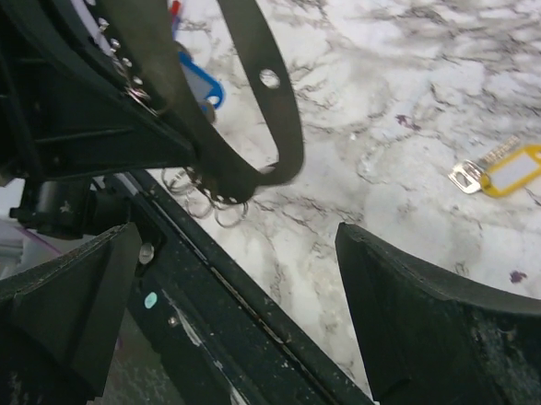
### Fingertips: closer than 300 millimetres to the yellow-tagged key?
yep

